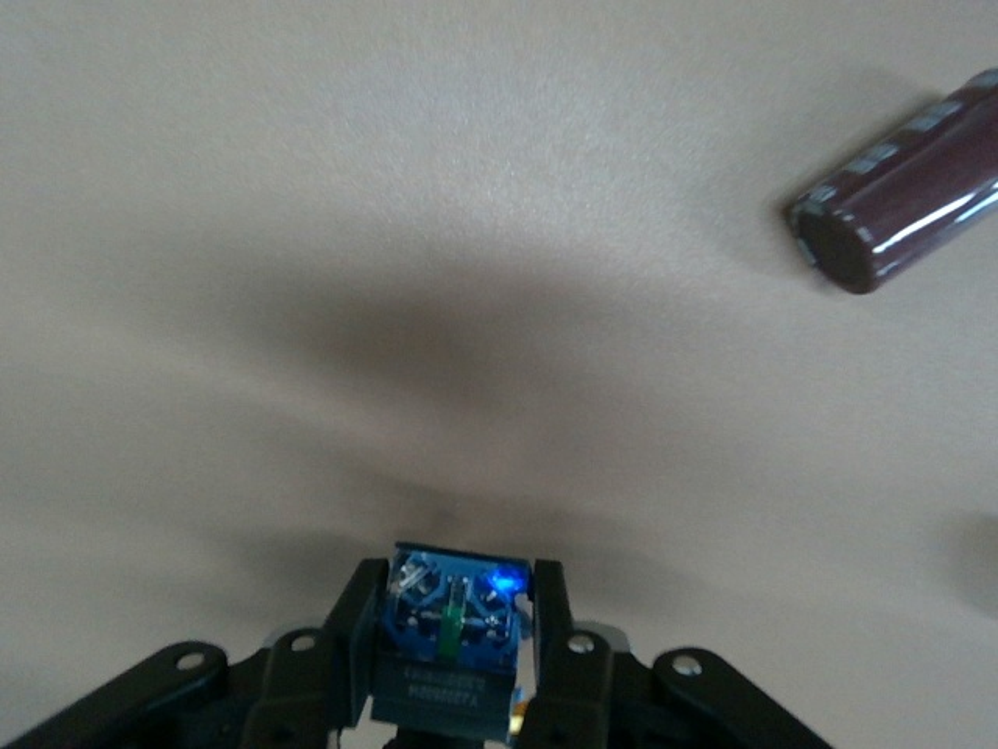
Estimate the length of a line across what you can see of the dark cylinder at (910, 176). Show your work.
Actual span ~ 2.9 cm
Edges: (882, 136), (952, 237)
Span in the image = sqrt((952 - 882)**2 + (237 - 136)**2) = 123 px
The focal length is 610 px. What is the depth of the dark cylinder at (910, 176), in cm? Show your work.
Distance = focal length * actual span / span in the image = 610 * 2.9 / 123 = 14.4 cm
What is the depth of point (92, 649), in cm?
18.9
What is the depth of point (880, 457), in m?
0.177
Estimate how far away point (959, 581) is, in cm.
18.6
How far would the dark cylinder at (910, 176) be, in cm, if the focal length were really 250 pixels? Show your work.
Distance = focal length * actual span / span in the image = 250 * 2.9 / 123 = 5.9 cm
